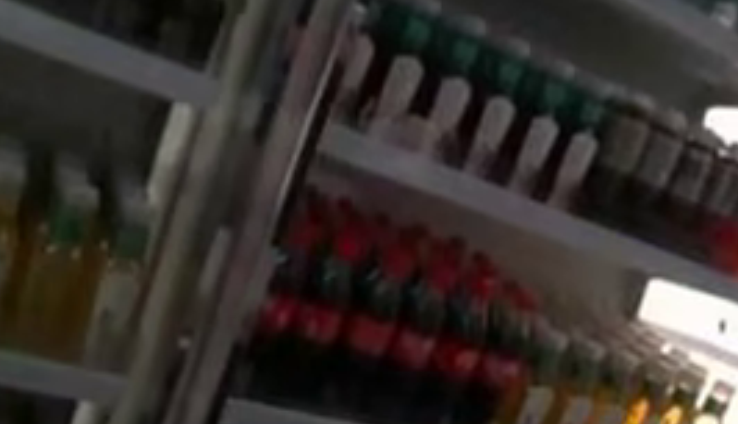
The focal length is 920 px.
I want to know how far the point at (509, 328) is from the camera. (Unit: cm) 126 cm
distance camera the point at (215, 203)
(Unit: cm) 102 cm
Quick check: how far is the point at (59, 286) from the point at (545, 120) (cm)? 66 cm
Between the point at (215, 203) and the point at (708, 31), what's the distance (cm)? 78 cm
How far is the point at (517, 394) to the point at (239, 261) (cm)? 53 cm
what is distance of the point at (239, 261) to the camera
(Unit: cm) 97 cm
